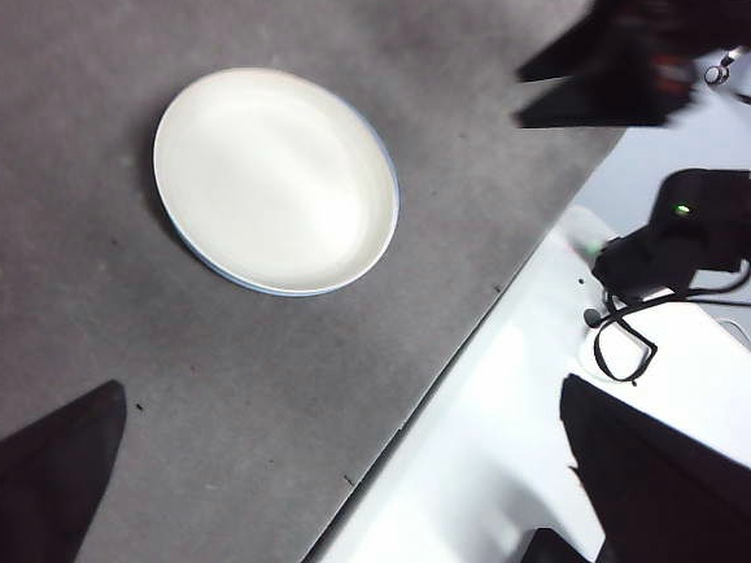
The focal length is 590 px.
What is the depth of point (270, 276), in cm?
46.6
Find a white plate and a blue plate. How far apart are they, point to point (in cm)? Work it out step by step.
White plate: pixel (274, 180), depth ~ 50.1 cm
Blue plate: pixel (212, 263), depth ~ 44.2 cm
Offset in the image plane ~ 8.0 cm
Depth offset = 50.1 - 44.2 = 5.9 cm
Straight-line distance = sqrt(offset in the image plane**2 + depth offset**2) = sqrt(8.0**2 + 5.9**2) = 9.9 cm
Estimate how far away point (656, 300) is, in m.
0.541
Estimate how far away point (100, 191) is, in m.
0.451
